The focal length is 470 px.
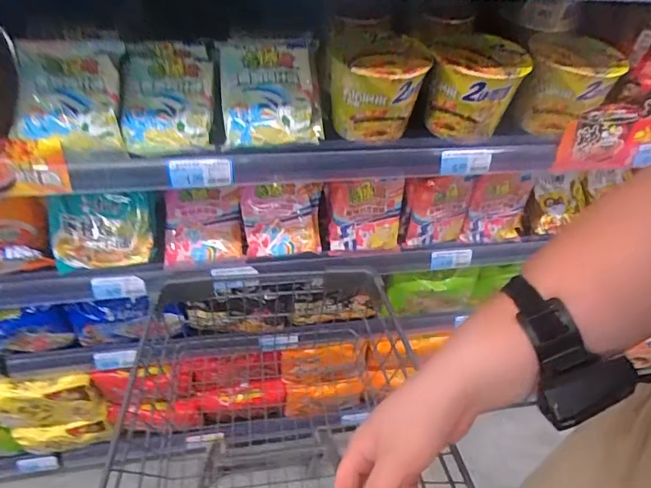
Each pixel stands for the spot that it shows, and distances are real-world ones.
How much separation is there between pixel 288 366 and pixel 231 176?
52.8 centimetres

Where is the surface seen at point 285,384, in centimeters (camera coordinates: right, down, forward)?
(-9.3, 32.9, 110.8)

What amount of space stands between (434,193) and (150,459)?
3.042 ft

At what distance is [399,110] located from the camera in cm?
62.6

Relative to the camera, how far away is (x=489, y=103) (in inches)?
24.67

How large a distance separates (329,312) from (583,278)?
2.024 ft

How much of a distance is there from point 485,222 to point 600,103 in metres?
0.257

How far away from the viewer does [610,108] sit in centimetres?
68.0

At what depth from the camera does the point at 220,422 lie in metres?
1.119

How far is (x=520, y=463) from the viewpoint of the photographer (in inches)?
48.54

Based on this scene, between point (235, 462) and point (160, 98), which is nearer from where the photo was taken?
point (160, 98)

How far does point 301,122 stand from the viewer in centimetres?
64.3

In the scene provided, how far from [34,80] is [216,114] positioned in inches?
8.89

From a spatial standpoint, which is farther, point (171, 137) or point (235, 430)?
point (235, 430)

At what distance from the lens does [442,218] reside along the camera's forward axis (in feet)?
2.673

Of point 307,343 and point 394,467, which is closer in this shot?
point 394,467

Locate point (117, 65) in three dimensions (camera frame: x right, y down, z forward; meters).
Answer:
(-0.278, -0.238, 0.633)

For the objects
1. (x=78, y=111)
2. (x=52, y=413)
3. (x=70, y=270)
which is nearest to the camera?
(x=78, y=111)

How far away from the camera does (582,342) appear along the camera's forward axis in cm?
36.7

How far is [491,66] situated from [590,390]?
441 millimetres

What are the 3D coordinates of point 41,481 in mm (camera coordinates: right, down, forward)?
(-701, 586, 1173)

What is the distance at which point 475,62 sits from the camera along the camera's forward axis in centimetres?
63.8

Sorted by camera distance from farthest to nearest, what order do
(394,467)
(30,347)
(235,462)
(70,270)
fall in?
(235,462), (30,347), (70,270), (394,467)
